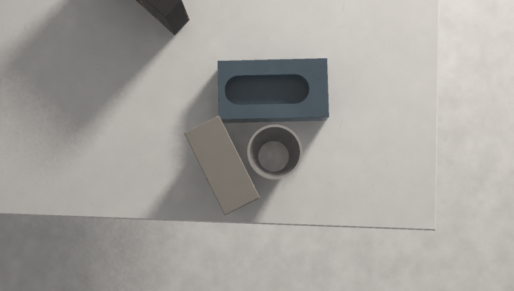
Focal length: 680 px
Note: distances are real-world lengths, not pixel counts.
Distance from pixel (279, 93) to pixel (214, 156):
208 mm
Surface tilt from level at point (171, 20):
90 deg
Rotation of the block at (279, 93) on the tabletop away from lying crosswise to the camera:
1 deg
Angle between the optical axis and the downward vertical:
5 deg
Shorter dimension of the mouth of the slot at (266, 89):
39 mm
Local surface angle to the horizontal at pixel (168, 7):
1 deg
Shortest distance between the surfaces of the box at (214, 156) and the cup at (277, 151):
8 mm
